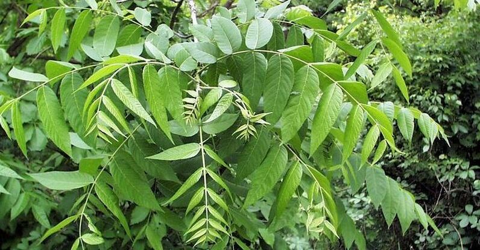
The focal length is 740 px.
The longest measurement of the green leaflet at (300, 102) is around 0.095 m.
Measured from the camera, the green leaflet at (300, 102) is 0.910 m away.
